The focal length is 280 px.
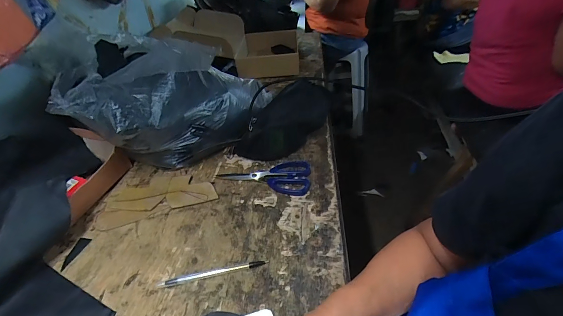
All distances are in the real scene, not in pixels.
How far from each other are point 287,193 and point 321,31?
1.281 m

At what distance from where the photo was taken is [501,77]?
3.177 feet

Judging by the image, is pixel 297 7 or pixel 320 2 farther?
pixel 297 7

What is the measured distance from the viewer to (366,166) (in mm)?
1634

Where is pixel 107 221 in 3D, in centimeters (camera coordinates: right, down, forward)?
(-30.2, 11.0, 48.4)

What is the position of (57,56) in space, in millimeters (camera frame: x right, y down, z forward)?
(-476, -216, 590)

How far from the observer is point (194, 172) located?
583mm

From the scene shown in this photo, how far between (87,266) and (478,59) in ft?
4.452

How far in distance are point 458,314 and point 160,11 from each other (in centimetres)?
130.4

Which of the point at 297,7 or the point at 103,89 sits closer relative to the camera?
the point at 103,89

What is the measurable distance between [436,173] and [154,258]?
154.0 centimetres

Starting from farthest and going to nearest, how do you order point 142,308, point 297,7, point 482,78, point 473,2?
point 297,7, point 473,2, point 482,78, point 142,308

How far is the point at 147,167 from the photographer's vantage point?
597mm

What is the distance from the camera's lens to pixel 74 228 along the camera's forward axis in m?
0.483

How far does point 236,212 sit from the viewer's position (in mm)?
491

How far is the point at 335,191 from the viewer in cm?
51.4

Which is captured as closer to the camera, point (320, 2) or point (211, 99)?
point (211, 99)

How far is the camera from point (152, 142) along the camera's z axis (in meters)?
0.500

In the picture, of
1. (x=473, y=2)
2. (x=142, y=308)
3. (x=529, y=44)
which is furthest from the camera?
(x=473, y=2)

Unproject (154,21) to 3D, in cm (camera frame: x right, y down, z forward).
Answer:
(-50.5, -54.0, 110.2)

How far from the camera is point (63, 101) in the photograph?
39.1 centimetres

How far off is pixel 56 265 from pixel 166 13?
105.8cm

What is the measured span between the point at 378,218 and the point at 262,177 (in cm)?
95.3
